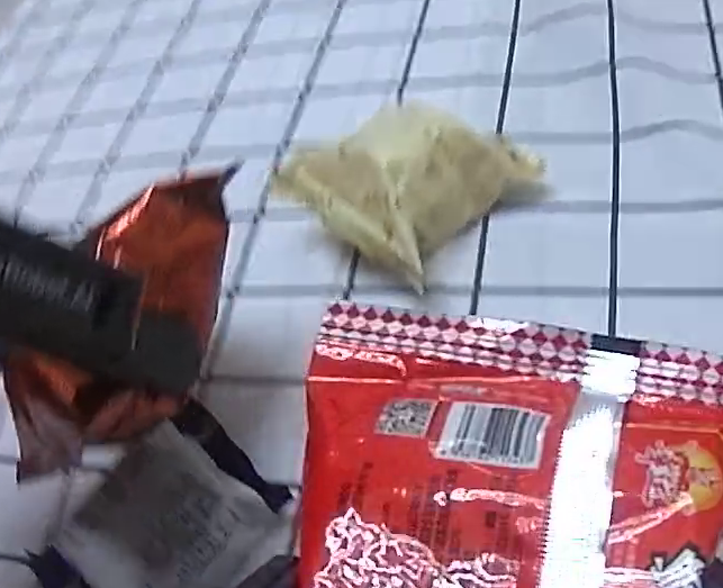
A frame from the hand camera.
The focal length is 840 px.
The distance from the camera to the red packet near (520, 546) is 4.5 in.
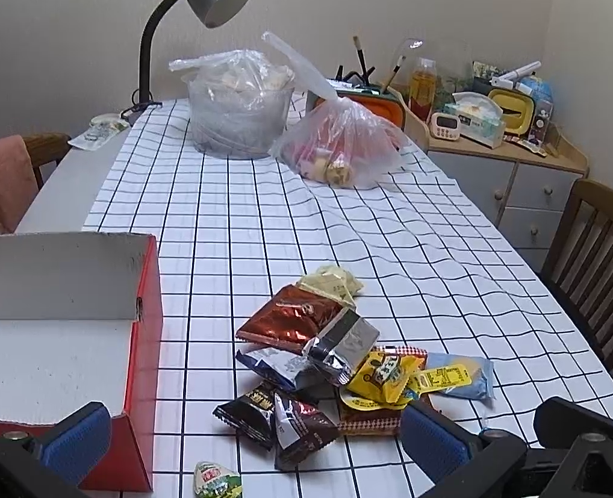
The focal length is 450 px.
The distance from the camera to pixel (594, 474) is 2.7 in.
